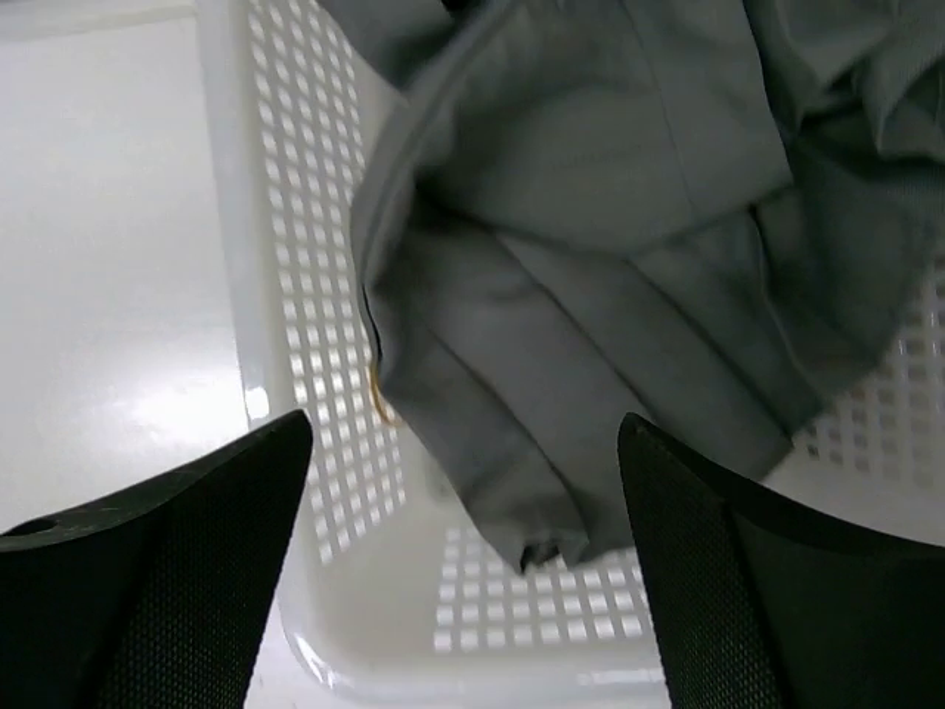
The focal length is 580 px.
Q: Which way should the camera pan to bring the clothing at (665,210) to the centre of the view, right or left? Return JSON.
A: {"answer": "right"}
Q: Would the clothing appear on the left or right if this photo were shown unmirrored? Return JSON.
A: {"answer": "right"}
